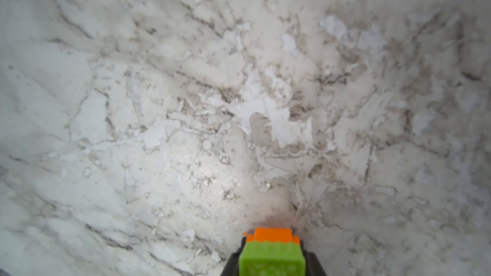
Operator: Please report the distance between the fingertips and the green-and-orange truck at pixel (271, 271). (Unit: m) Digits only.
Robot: 0.020
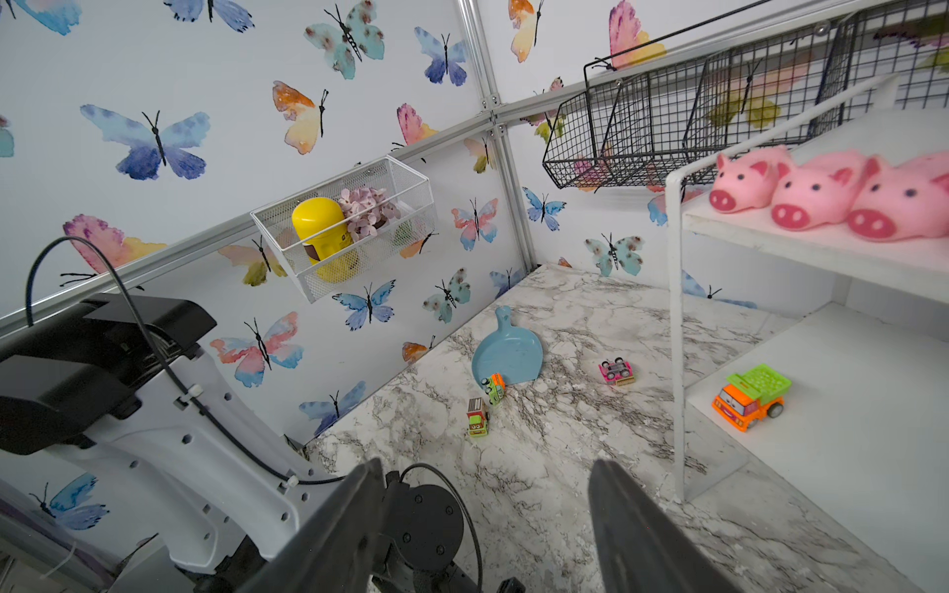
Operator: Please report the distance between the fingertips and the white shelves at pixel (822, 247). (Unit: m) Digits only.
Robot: 0.193
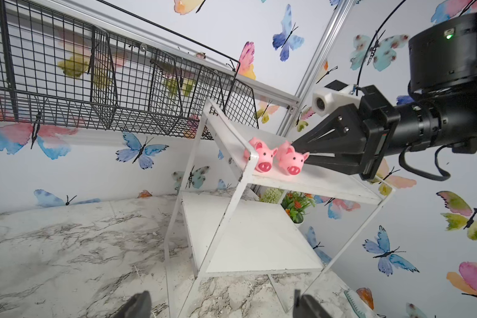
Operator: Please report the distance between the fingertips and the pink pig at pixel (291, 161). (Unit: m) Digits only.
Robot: 0.192
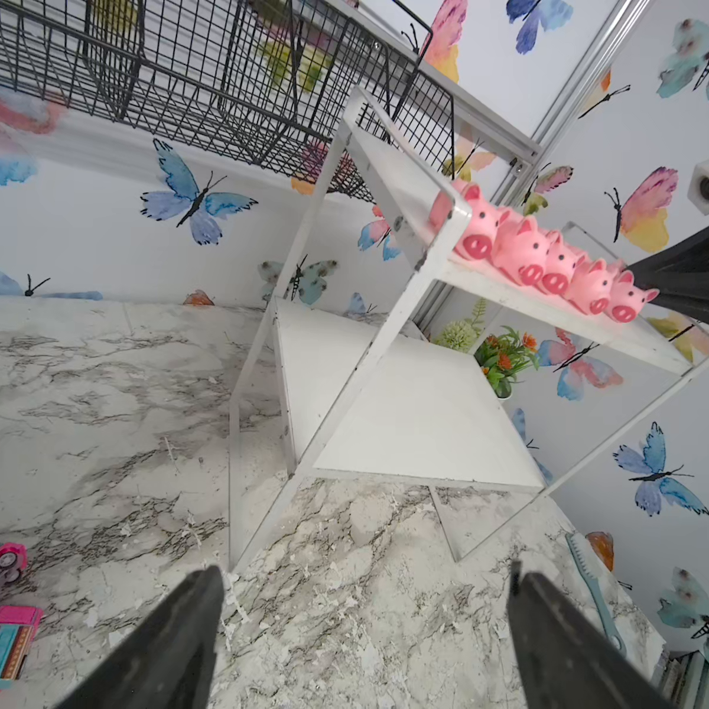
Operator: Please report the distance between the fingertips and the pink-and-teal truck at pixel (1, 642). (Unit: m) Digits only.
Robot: 0.295
